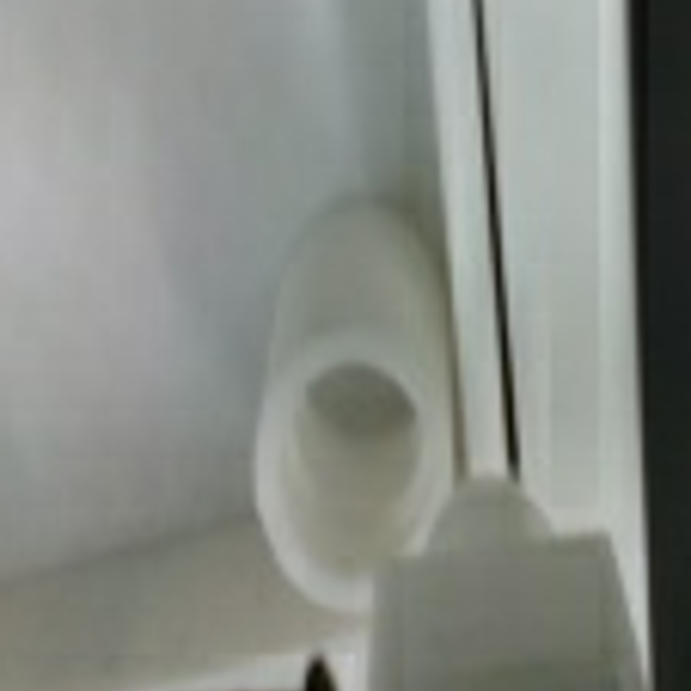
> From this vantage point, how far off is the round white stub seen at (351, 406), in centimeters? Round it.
18 cm
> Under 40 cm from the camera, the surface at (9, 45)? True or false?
true
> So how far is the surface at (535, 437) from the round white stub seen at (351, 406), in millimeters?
39 mm
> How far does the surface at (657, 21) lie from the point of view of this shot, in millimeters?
164 mm
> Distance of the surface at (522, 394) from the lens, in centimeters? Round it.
16 cm
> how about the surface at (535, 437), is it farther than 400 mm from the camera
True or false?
false
